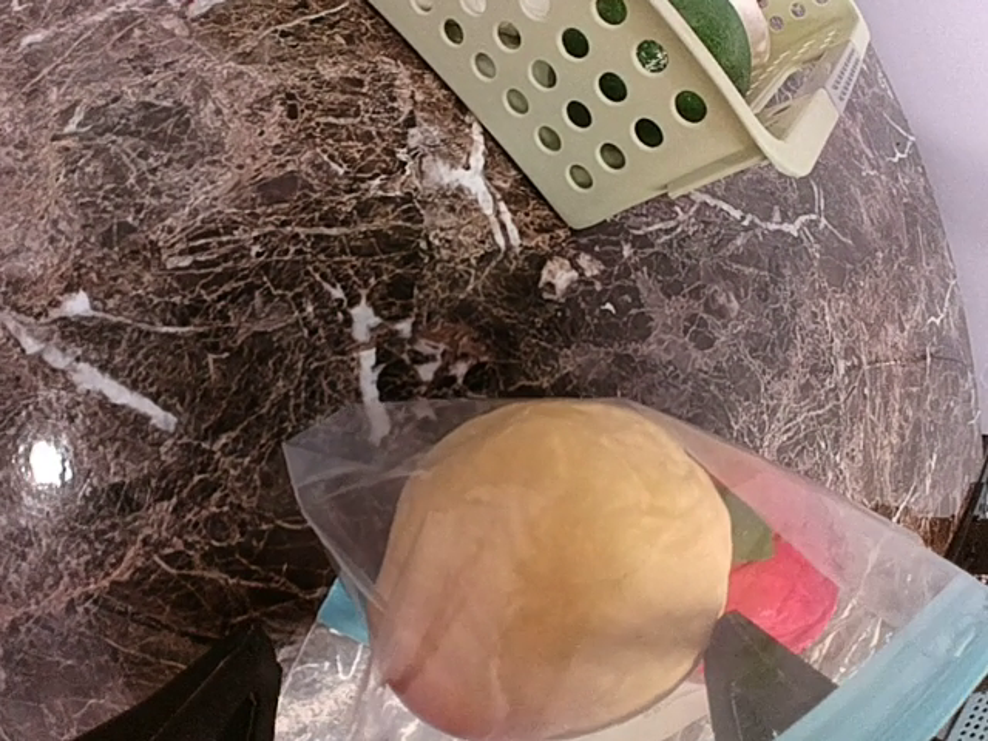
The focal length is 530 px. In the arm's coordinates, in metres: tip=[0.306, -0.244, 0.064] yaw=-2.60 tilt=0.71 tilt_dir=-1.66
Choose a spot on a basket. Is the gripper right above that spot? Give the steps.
Basket: at (609, 135)
Spot straight below the gripper: (493, 653)
Offset right in the picture ≈ 0.039 m
Offset up in the picture ≈ 0.121 m
Picture right, in the arm's axes = (cos(yaw), sin(yaw)) = (cos(-2.60), sin(-2.60)) = (-0.857, -0.516)
Picture up, in the arm's axes = (-sin(yaw), cos(yaw)) = (0.516, -0.857)
Move = offset right × picture right + offset up × picture up = 0.039 × (-0.857, -0.516) + 0.121 × (0.516, -0.857) = (0.029, -0.124) m
New position = tip + move = (0.306, -0.244) + (0.029, -0.124) = (0.335, -0.368) m
Distance to move = √(0.029² + (-0.124)²) = 0.127 m
Lined up (within 0.02 m)? 0.127 ≥ 0.02, so no
